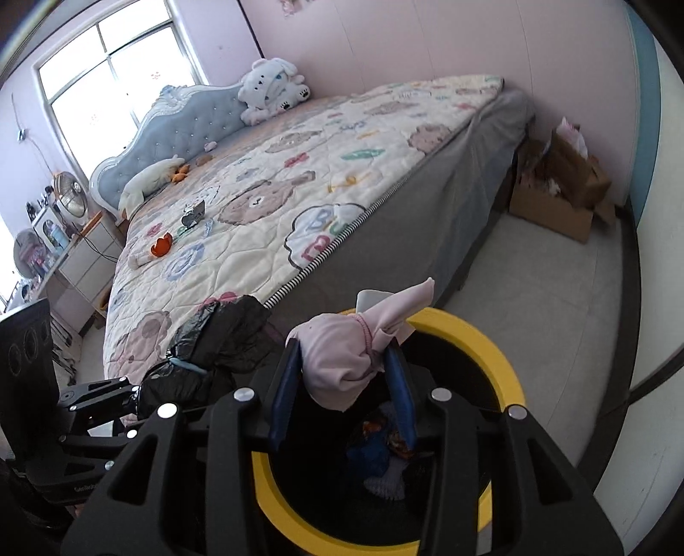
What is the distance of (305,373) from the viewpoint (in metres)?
0.108

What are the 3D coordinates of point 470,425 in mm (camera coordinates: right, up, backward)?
(38, -44, -63)

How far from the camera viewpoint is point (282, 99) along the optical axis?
1886 millimetres

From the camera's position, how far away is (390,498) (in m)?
0.309

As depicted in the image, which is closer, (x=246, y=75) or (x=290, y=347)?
(x=290, y=347)

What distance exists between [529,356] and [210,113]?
2720mm

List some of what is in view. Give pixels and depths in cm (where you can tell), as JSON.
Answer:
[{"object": "knotted pink bag", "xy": [342, 355], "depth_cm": 10.5}, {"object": "open cardboard box", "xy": [556, 205], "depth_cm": 86.6}, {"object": "black bag", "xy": [214, 347], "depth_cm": 15.3}, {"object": "bedside desk", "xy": [86, 257]}, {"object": "bear-print quilt", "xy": [299, 193], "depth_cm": 49.4}]

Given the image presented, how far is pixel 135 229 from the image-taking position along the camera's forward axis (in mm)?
964

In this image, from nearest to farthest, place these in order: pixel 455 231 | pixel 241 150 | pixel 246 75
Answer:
pixel 455 231, pixel 241 150, pixel 246 75

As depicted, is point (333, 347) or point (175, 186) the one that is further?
point (175, 186)

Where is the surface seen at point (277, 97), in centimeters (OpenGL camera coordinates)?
(-59.0, 159.9, -187.5)

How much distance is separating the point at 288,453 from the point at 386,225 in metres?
0.370

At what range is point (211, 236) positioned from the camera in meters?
0.492

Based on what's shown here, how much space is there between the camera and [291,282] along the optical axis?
0.341 meters

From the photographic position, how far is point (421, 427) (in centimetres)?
6.7

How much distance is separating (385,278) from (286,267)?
0.602 feet

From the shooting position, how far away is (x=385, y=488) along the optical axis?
0.317m

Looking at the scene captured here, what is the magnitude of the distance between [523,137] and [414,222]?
3.151ft
